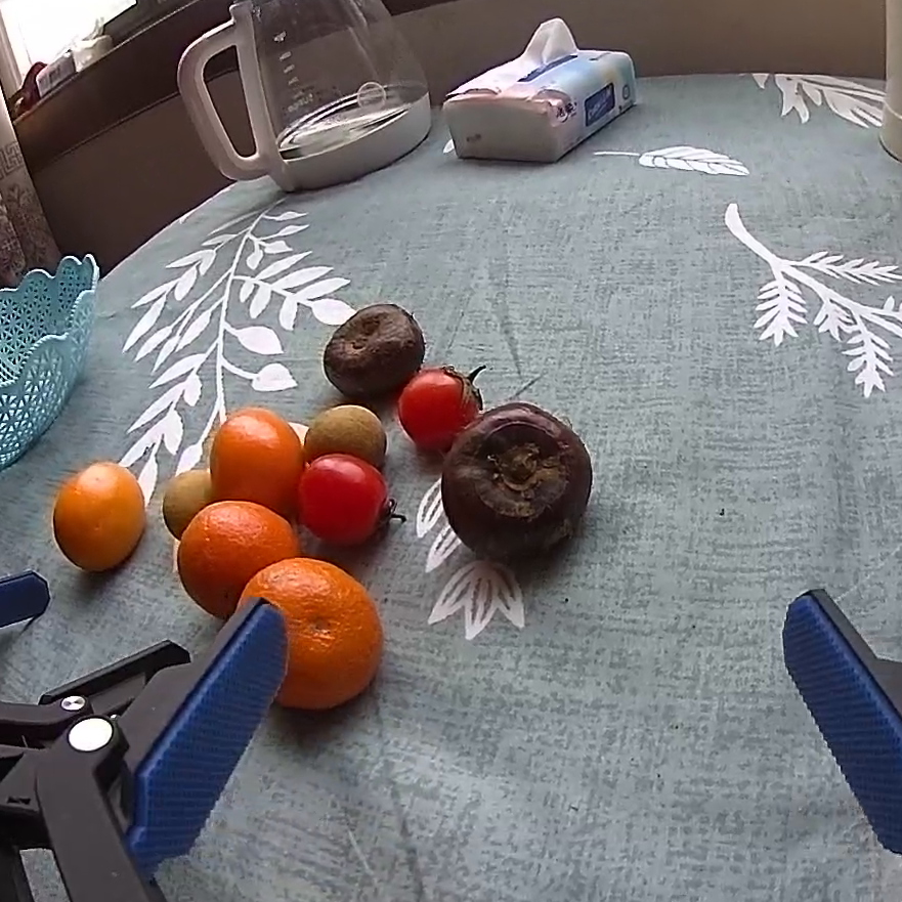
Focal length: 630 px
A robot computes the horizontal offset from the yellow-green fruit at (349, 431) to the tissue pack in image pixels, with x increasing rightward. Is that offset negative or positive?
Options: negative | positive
positive
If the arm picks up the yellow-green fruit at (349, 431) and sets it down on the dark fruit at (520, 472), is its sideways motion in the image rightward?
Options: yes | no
yes
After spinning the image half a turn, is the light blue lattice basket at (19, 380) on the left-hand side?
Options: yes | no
no
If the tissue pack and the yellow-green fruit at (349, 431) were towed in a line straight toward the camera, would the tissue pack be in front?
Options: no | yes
no
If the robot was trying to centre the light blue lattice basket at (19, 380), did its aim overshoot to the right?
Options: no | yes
yes
